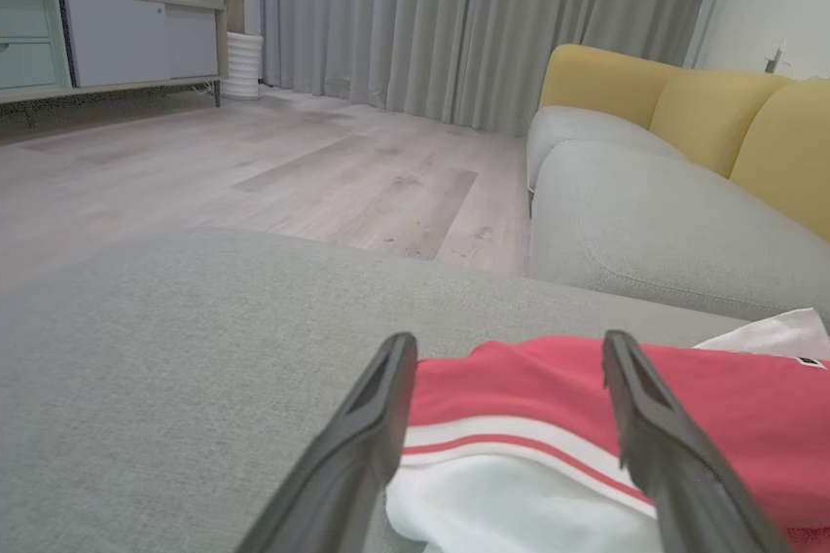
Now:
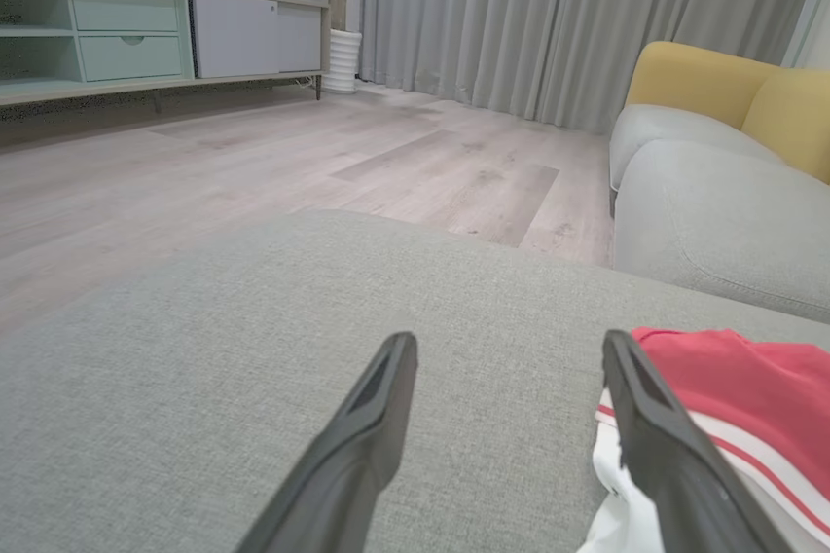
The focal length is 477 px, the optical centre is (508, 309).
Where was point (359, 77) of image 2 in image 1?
[263, 82]
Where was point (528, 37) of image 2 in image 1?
[440, 40]
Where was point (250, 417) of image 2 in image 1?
[68, 481]
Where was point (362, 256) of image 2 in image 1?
[231, 279]
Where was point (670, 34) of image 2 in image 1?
[579, 35]
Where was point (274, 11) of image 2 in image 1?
[162, 13]
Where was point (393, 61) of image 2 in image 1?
[300, 65]
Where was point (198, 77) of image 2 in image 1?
[75, 86]
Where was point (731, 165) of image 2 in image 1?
[636, 163]
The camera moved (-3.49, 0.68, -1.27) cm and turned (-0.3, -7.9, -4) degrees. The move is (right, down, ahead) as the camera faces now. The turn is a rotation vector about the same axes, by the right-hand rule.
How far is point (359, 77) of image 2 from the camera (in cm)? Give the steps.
Match in image 1: (263, 82)
Lens distortion: small
Corrected for the turn = (263, 82) rotated by (0.3, 7.9, 4) degrees = (356, 78)
Shift in x = 356 - 359 = -3 px, too small to triangulate
Depth ≈ 372.6 cm
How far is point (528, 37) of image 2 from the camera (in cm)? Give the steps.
Match in image 1: (440, 40)
Lens distortion: small
Corrected for the turn = (440, 40) rotated by (0.3, 7.9, 4) degrees = (525, 37)
Shift in x = 525 - 528 = -3 px, too small to triangulate
Depth ≈ 338.3 cm
